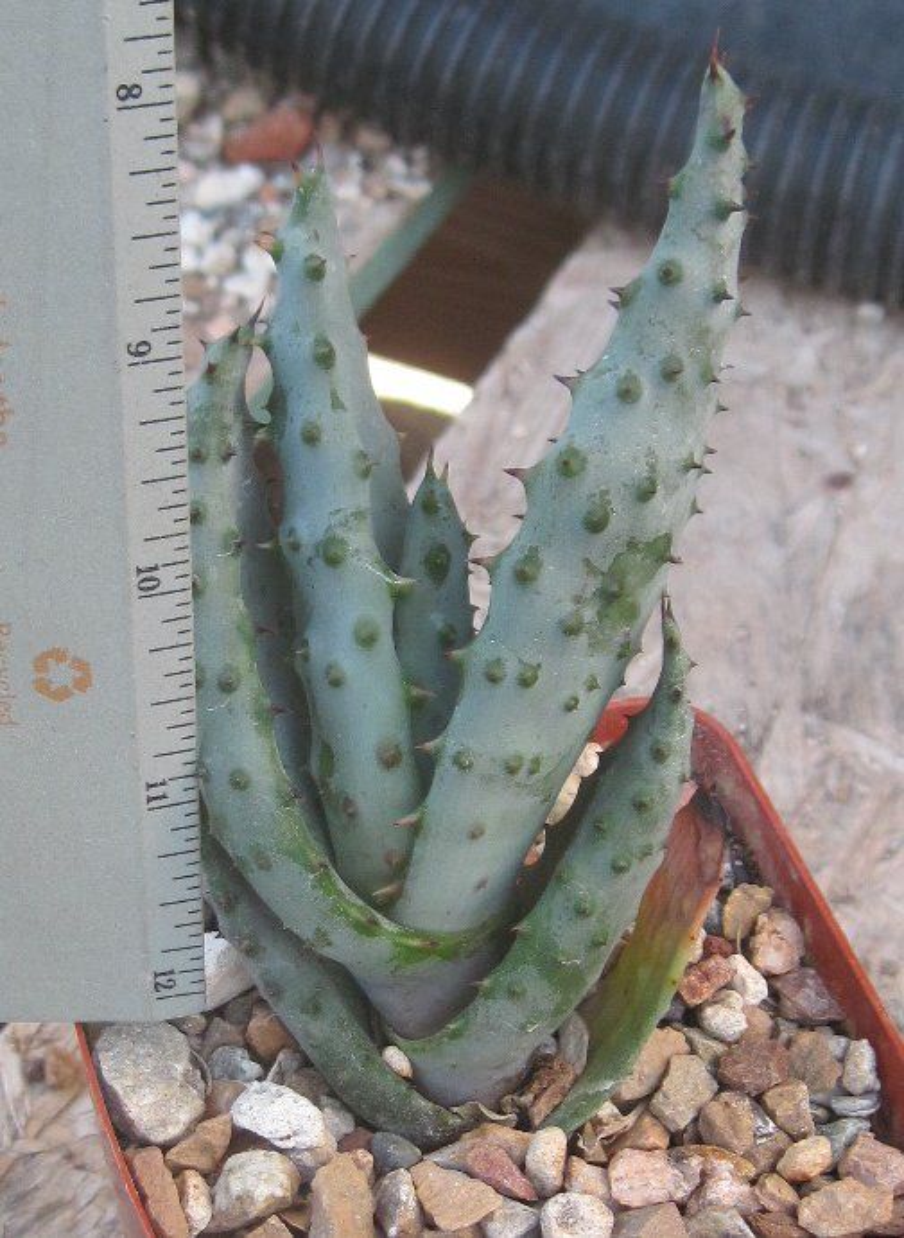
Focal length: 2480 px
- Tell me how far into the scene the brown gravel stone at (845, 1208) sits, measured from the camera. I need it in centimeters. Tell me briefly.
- The brown gravel stone at (845, 1208) has a depth from the camera of 34.2 cm.
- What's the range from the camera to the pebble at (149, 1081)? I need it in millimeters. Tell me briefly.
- Relative to the camera, the pebble at (149, 1081) sits at a depth of 347 mm.
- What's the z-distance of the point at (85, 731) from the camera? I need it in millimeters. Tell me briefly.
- The point at (85, 731) appears at a camera distance of 325 mm.
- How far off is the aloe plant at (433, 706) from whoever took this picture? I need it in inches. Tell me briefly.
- The distance from the camera to the aloe plant at (433, 706) is 13.5 in.
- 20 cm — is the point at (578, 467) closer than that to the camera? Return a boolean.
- false
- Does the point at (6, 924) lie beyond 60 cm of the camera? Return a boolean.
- false
